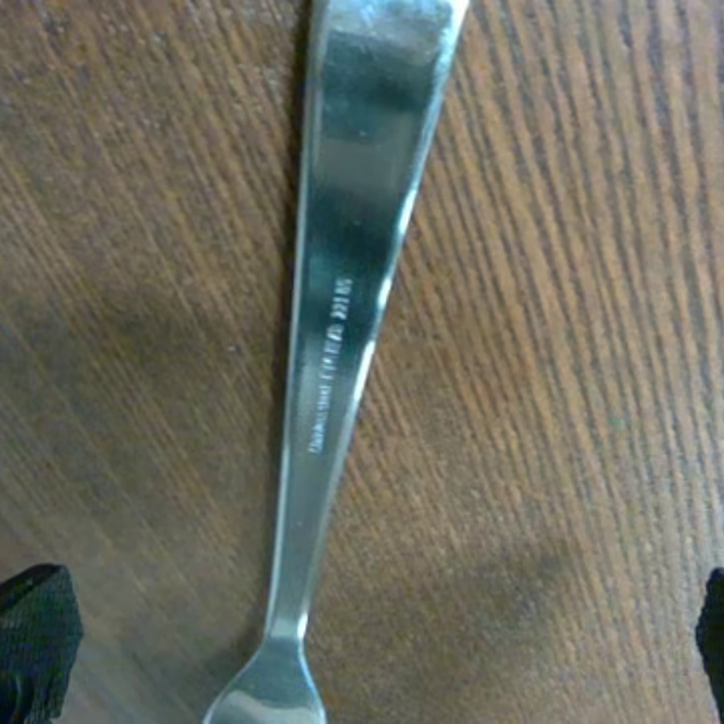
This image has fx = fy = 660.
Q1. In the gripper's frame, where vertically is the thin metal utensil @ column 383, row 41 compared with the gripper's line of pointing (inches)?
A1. Just 2.9 inches up.

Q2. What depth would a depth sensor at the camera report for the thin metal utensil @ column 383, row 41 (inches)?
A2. About 3.4 inches.

